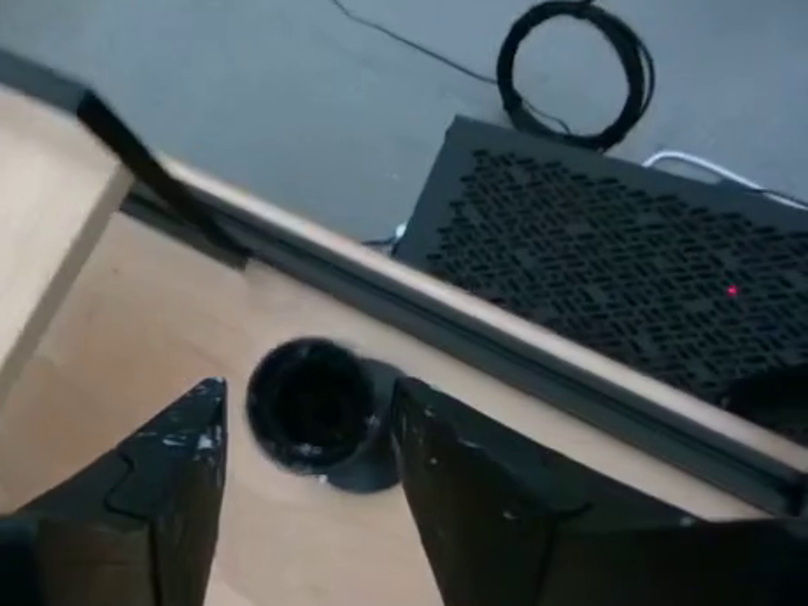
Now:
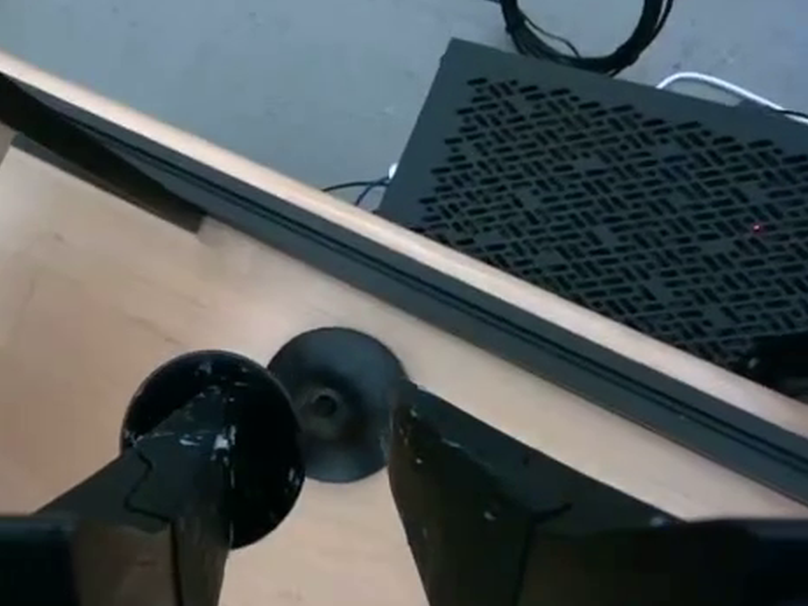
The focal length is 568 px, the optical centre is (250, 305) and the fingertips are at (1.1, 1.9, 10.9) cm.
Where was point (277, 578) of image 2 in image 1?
[302, 574]
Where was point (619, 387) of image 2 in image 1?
[619, 414]
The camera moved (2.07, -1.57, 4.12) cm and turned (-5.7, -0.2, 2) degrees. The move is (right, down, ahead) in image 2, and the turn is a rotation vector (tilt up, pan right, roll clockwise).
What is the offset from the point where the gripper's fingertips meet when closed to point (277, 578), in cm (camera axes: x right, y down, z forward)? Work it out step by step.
Match in image 1: (302, 574)
Lens distortion: small
Corrected for the turn = (302, 574) rotated by (5.7, 0.2, -2) degrees = (310, 506)
Parallax in y = 506 − 578 = -72 px
Pixels from centre = 506 − 305 = 201 px
Depth = (focal length × move down − pixels from centre × move ahead) / parallax = (568 × (-1.57) − 201 × 4.12) / (-72) = (-891.76 − 828.12) / (-72) = -1719.88 / (-72) = 23.9 cm
Right of the camera = (x − centre x) × depth / focal length = (277 − 250) × 23.9 / 568 = 1.1 cm
Down from the camera = (y − centre y) × depth / focal length = (578 − 305) × 23.9 / 568 = 11.5 cm
Offset = (right, down, depth) − fingertips = (1.1, 11.5, 23.9) − (1.1, 1.9, 10.9) = (0.0, 9.6, 13.0) cm
Between the fingers? no
